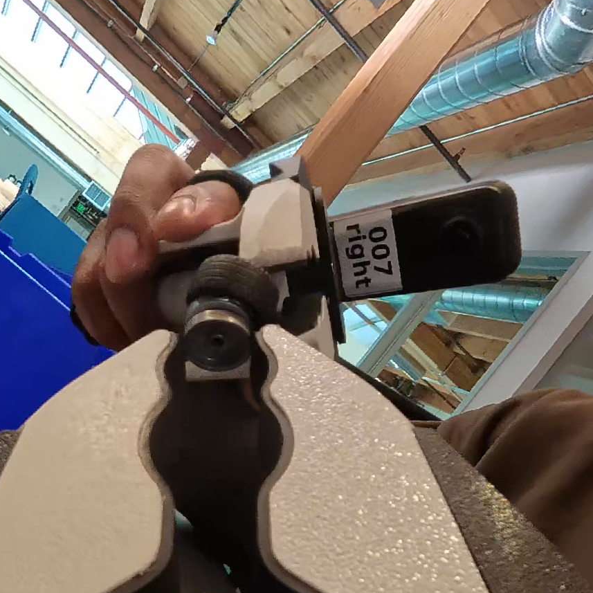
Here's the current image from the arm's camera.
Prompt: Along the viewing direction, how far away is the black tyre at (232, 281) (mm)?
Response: 137

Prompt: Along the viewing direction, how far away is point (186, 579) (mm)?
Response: 370

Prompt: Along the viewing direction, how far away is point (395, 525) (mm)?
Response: 75

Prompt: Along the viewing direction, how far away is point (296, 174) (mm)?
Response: 206

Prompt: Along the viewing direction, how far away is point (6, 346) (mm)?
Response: 373

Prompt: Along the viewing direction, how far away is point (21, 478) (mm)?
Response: 76

